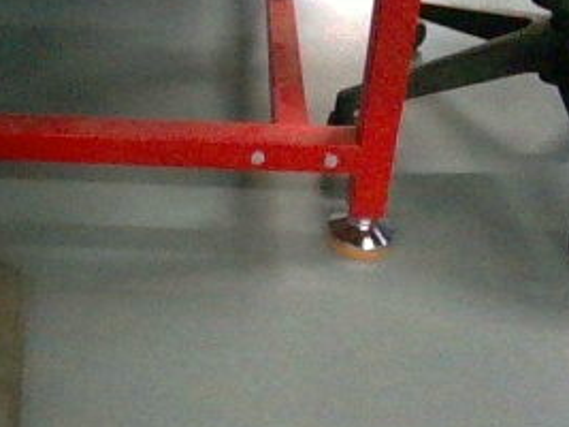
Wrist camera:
Q1. From this vantage point, how far off is the point at (354, 334)?
A1. 93.3 cm

Q2. From this vantage point, how far off is the point at (482, 33)?
A2. 133.6 cm

Q3. From this vantage point, how far off is the point at (114, 415)?
A3. 81.6 cm

Q4. From this vantage point, how far off is the point at (175, 199)?
A4. 109.5 cm

